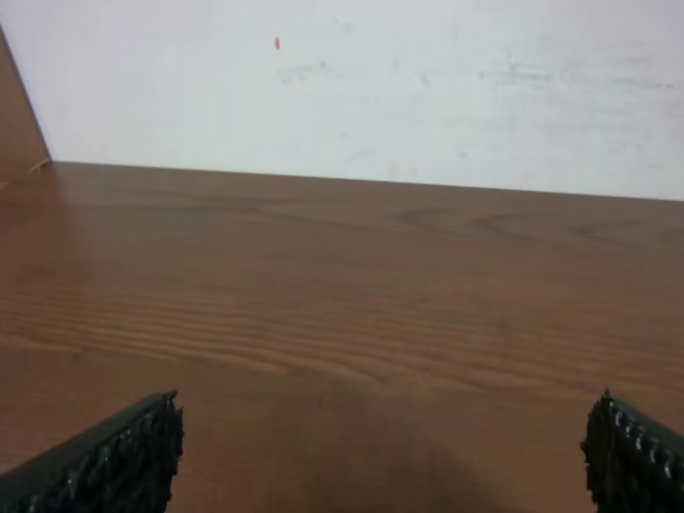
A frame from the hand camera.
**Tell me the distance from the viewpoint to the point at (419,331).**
36 centimeters

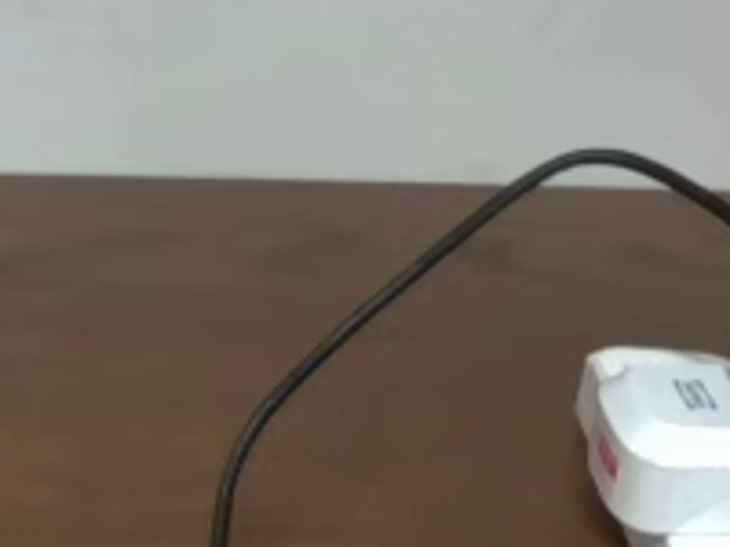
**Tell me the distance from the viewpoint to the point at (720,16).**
61 centimeters

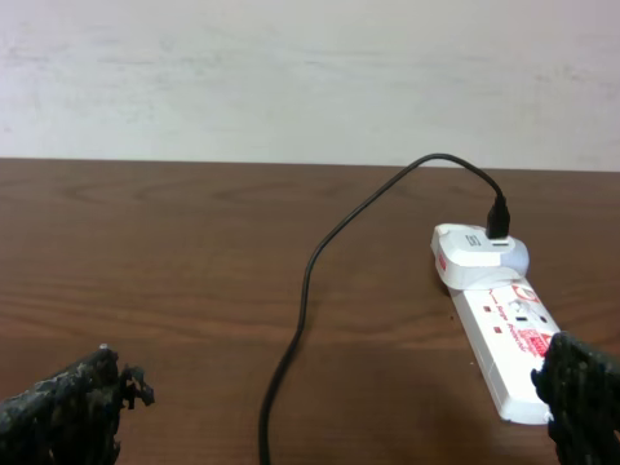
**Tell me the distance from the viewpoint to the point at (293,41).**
54 centimeters

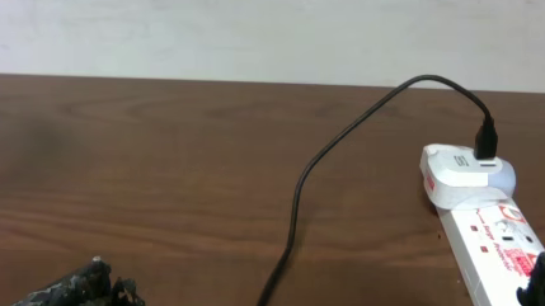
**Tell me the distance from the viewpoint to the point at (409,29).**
56 centimeters

